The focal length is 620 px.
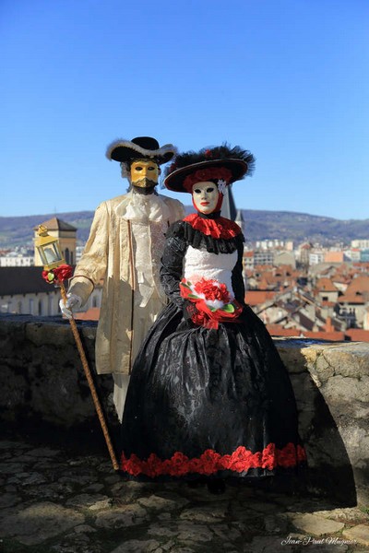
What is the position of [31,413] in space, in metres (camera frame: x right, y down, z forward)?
(-1.18, 1.06, 4.75)

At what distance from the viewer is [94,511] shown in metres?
3.40

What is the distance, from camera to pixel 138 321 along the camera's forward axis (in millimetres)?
4082

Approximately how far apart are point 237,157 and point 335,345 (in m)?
1.33

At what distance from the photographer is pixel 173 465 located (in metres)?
3.30

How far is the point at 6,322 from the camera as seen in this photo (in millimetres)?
4867

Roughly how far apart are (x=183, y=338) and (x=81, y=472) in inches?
49.7

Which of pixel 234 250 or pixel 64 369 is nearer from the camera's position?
pixel 234 250

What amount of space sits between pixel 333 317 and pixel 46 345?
64.4m

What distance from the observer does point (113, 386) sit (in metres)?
4.46

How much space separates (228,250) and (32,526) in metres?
1.92

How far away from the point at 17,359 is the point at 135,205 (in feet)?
5.30

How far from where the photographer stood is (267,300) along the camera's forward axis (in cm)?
6956

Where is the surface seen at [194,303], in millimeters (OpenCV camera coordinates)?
(57, 160, 3615)

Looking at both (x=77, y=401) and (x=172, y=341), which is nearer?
(x=172, y=341)

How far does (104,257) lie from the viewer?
4.15m

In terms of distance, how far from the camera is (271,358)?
11.3 feet

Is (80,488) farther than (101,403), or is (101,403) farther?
(101,403)

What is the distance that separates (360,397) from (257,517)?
89 cm

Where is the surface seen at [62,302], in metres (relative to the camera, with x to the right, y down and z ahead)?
(-0.79, 0.17, 3.96)

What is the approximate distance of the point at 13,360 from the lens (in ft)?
15.8
